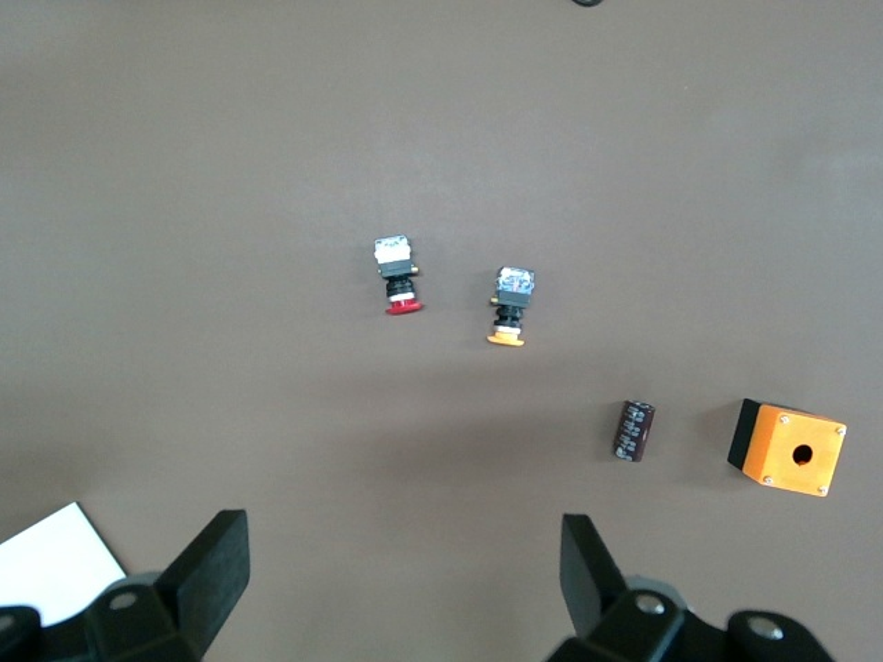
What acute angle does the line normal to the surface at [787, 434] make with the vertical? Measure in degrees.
roughly 8 deg
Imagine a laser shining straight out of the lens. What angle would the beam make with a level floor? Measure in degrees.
roughly 84 deg
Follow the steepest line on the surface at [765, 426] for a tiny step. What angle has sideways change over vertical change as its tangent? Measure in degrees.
roughly 1 deg
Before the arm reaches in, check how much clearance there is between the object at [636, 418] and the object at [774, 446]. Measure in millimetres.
roughly 101 millimetres
